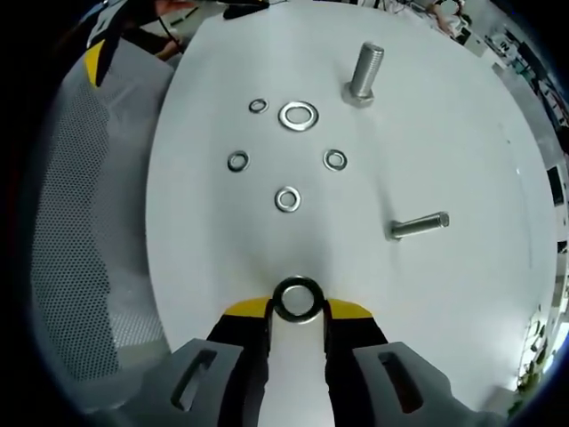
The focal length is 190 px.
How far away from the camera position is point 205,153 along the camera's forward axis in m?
0.150

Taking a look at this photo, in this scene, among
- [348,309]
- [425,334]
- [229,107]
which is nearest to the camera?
[348,309]

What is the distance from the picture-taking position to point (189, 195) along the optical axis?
0.472 ft

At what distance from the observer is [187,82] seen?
172mm

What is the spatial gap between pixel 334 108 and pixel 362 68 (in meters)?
0.049

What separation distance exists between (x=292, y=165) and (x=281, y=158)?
0.037 feet

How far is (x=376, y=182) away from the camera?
0.459 feet

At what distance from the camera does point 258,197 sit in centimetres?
14.1

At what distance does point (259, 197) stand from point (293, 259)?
0.174ft

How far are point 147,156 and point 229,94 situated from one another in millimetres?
119

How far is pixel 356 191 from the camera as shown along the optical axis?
0.139 m

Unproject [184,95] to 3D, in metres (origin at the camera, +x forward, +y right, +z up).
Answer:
(0.167, -0.131, 0.149)

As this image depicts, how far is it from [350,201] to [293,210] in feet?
0.143

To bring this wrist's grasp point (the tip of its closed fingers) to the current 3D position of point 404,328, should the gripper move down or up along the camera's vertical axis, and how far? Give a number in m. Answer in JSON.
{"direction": "down", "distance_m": 0.032}

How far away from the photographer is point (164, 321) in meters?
0.126

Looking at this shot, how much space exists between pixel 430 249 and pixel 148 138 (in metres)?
0.321

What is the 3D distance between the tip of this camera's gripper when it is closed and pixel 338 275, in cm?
3.6

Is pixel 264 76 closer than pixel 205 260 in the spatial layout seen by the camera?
No

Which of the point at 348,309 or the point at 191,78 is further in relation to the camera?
the point at 191,78

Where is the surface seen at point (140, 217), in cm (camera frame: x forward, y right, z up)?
(15.7, -16.4, 0.0)

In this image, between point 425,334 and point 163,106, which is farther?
point 163,106

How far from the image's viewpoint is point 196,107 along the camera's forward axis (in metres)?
0.161

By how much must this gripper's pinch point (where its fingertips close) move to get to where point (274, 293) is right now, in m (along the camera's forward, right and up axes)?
(0.002, -0.017, 0.008)

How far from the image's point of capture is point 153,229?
0.141m

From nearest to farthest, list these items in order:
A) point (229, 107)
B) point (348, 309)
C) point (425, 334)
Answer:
point (348, 309)
point (425, 334)
point (229, 107)

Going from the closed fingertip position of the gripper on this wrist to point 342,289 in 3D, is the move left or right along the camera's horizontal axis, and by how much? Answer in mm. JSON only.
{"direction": "right", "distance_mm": 33}

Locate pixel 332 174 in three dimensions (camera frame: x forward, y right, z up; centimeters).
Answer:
(14.2, 3.2, 3.3)
